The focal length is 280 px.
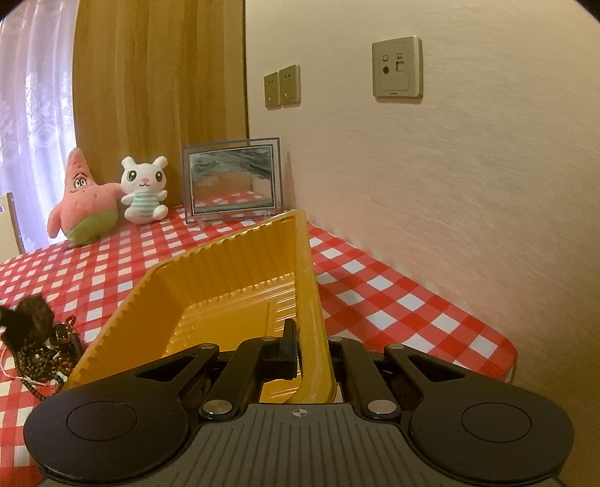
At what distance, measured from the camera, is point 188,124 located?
66.0 cm

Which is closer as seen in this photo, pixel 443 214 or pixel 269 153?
pixel 443 214

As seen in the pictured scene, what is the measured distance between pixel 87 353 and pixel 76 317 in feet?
0.729

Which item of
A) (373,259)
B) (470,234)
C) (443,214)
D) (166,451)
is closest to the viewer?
(166,451)

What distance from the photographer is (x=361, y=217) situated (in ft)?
1.431

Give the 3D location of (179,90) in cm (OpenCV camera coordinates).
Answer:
(-32.4, -45.3, 60.5)

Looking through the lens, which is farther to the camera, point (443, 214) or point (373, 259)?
point (373, 259)

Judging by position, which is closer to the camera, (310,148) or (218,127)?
(310,148)

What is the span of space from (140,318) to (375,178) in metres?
0.350

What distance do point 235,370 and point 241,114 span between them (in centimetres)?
81.0

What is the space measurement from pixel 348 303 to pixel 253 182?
1.189 feet

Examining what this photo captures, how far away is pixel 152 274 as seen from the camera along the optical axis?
278 mm

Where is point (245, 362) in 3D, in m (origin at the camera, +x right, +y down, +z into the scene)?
(-0.016, 0.031, 0.076)

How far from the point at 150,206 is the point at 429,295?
621mm

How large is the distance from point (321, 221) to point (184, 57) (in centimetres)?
59.5

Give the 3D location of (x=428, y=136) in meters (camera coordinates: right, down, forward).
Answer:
(0.155, -0.144, 0.284)

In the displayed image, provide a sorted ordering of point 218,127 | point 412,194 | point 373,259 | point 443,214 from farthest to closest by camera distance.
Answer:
point 218,127
point 373,259
point 412,194
point 443,214

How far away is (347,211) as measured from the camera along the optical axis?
466mm

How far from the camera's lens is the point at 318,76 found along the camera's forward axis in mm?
422

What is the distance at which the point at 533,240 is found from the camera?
20.2 cm

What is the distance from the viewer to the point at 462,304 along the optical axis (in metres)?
0.298

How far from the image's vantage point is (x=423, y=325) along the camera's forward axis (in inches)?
11.11

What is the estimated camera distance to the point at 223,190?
0.570m
